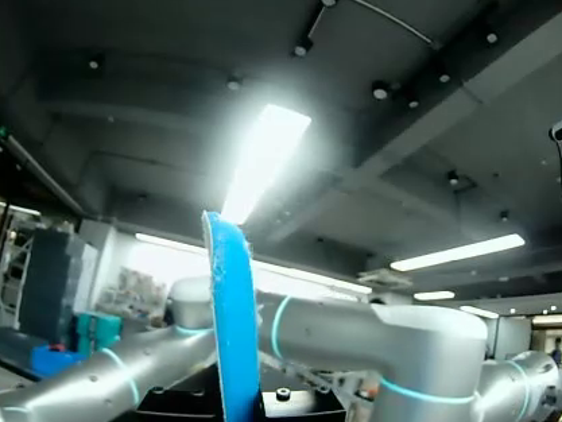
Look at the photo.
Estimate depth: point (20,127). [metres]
Around 2.209 m.
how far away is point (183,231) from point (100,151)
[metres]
Around 1.889 m.
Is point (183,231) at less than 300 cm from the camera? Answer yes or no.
No.
